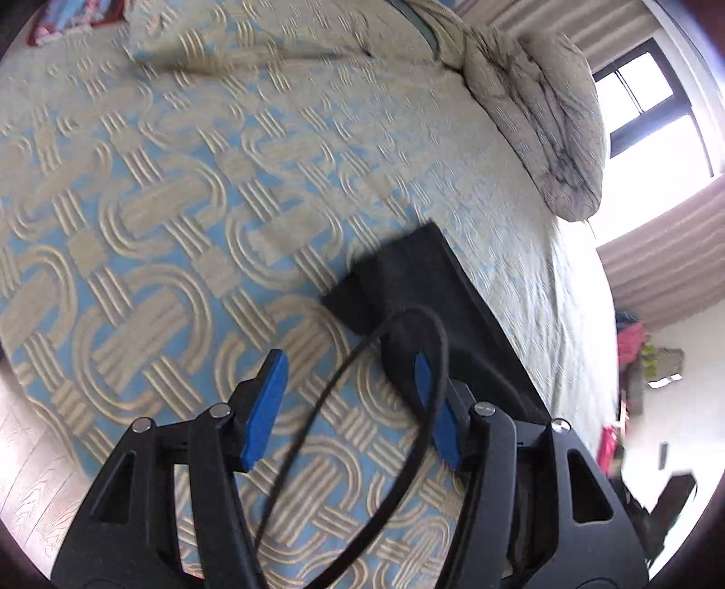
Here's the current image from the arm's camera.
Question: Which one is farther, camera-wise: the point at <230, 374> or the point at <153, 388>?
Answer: point at <230, 374>

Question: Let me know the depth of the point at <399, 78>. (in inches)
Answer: 12.8

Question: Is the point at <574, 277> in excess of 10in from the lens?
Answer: Yes.

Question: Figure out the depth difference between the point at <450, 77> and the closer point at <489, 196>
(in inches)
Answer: 5.1

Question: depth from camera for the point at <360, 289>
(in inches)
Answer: 7.0

